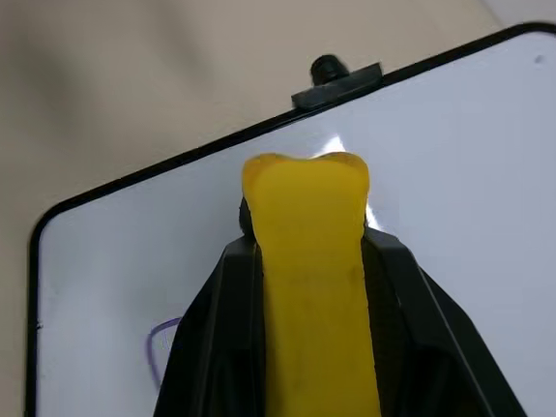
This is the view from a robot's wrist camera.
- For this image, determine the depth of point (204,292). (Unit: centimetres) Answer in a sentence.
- Relative to the camera, point (204,292) sits at a depth of 8.0 cm.
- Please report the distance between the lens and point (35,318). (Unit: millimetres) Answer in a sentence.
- From where the picture was taken, point (35,318) is about 129 mm away.
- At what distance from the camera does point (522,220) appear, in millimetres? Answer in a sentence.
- The estimated depth of point (522,220) from the camera is 119 mm.
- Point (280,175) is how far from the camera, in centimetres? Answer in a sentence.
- From where the picture was taken, point (280,175) is about 9.6 cm away.
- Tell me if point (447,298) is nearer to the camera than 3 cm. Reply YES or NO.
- NO
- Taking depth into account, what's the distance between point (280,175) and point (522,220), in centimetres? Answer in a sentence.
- Going straight from point (280,175) to point (522,220) covers 8.0 cm.
